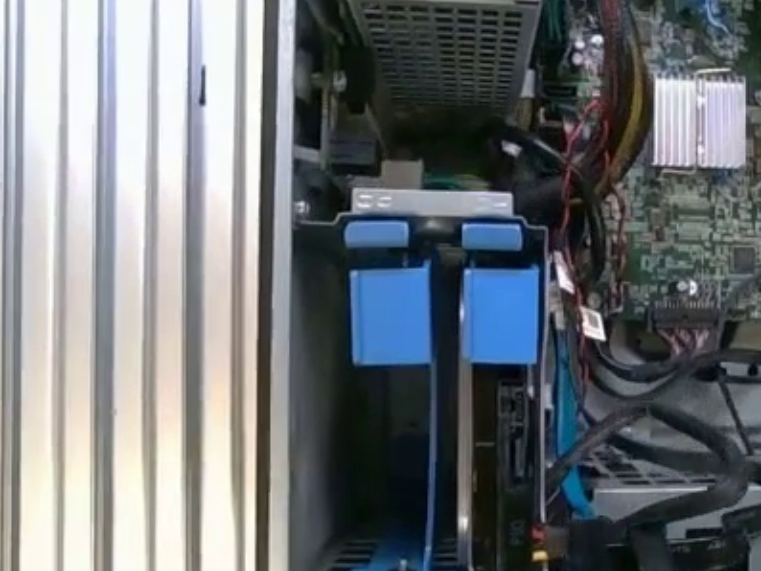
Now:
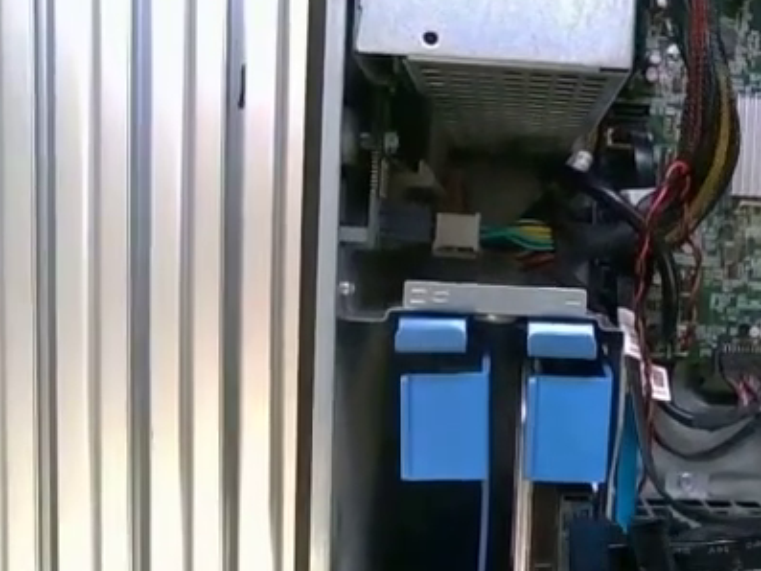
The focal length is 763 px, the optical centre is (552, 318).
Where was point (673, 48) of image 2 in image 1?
[596, 38]
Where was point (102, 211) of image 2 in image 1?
[70, 198]
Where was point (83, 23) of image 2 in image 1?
[53, 27]
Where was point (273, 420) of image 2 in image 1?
[235, 391]
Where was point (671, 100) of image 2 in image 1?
[596, 83]
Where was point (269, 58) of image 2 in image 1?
[228, 56]
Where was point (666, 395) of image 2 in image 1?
[601, 337]
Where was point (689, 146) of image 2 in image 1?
[607, 104]
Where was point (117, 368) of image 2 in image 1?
[84, 346]
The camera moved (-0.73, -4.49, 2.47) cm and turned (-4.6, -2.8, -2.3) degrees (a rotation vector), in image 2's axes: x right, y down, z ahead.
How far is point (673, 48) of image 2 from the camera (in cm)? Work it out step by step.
Same point in image 1: (596, 38)
Lens distortion: small
With the camera's turn undone = (596, 38) rotated by (4.6, 2.8, 2.3) degrees = (649, -32)
Shift in y = -32 − 48 = -80 px
Pixels from centre = -32 − 318 = -350 px
Depth = (focal length × move down − pixels from centre × move ahead) ÷ shift = (763 × (-4.49) − (-350) × 2.47) ÷ (-80) = (-3425.87 − (-864.5)) ÷ (-80) = -2561.37 ÷ (-80) = 32.0 cm
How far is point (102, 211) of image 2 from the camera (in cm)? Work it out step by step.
Same point in image 1: (70, 198)
Lens distortion: small
With the camera's turn undone = (70, 198) rotated by (4.6, 2.8, 2.3) degrees = (119, 120)
Shift in y = 120 − 211 = -91 px
Pixels from centre = 120 − 318 = -198 px
Depth = (focal length × move down − pixels from centre × move ahead) ÷ shift = (763 × (-4.49) − (-198) × 2.47) ÷ (-91) = (-3425.87 − (-489.06)) ÷ (-91) = -2936.81 ÷ (-91) = 32.3 cm
